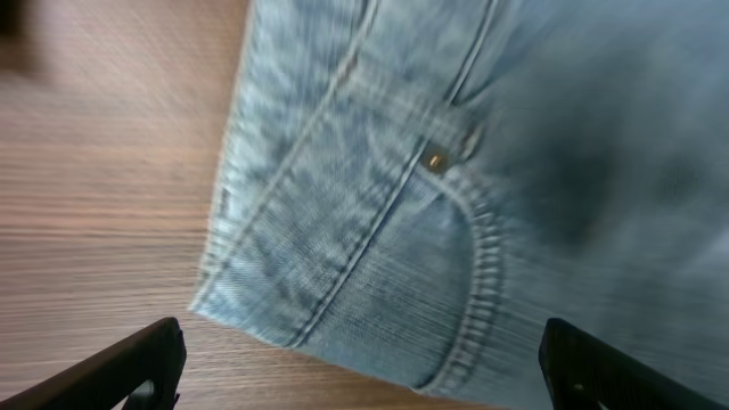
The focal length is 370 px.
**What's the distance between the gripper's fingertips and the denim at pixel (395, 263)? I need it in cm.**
6.4cm

